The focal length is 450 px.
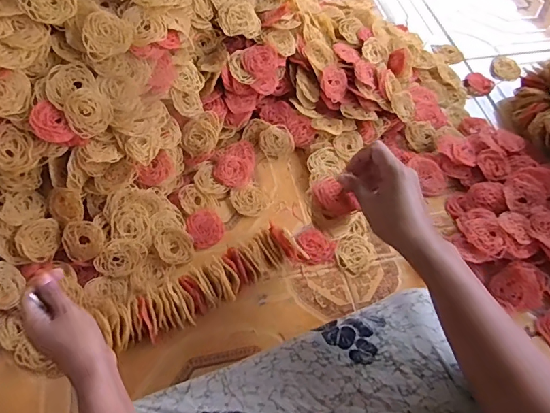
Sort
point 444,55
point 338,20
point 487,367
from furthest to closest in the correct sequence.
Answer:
point 444,55 > point 338,20 > point 487,367

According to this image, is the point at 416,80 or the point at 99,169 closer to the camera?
the point at 99,169

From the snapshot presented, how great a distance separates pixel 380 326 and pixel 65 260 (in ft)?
1.441

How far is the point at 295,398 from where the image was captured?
0.516 metres

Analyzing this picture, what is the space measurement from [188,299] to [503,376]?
357 mm

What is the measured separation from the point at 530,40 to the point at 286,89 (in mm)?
633

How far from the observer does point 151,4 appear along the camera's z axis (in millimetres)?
580

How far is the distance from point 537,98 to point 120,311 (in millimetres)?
797

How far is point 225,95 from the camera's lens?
750 mm

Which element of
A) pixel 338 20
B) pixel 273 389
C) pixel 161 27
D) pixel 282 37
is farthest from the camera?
pixel 338 20

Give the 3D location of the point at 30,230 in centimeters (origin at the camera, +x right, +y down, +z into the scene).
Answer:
(-33.6, 3.2, 59.8)

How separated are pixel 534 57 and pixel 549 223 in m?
0.490

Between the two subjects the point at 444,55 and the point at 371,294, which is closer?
the point at 371,294

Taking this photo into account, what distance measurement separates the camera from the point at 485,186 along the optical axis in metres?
0.747

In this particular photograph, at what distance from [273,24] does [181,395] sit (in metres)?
0.605

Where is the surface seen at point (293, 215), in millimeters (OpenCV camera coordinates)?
(28, 13, 728)

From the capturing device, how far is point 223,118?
2.481 ft

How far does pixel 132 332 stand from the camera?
1.871 ft

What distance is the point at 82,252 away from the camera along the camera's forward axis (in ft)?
2.069

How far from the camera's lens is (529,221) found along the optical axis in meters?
0.703

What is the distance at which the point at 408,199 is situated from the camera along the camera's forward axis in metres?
0.477

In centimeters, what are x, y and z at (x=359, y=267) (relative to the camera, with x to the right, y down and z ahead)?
(12.5, 9.0, 69.0)

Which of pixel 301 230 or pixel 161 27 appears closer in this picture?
pixel 161 27
